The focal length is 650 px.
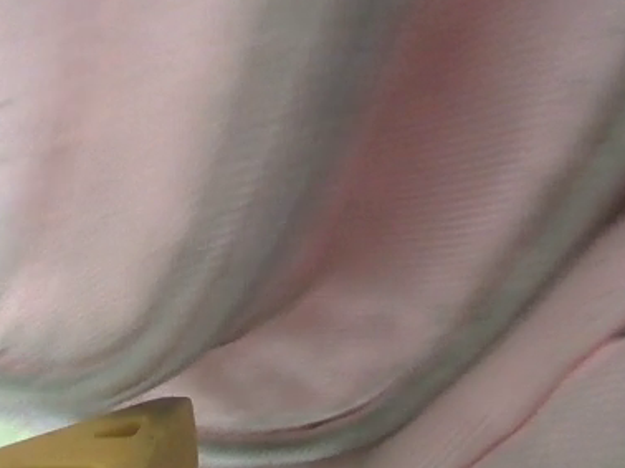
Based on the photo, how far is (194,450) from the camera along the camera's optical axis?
0.315 ft

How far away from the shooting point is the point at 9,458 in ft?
0.246

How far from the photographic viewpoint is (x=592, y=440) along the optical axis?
64 millimetres

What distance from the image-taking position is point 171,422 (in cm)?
8.5

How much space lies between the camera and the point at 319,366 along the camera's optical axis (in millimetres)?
93

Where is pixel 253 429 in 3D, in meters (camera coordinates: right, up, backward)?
(-0.009, -0.029, -0.099)

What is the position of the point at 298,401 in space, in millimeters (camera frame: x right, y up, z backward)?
(-2, -24, -95)

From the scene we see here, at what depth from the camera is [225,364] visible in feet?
0.319

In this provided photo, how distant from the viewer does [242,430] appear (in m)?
0.099

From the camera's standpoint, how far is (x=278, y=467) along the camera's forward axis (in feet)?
0.328

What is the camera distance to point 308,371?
0.308ft
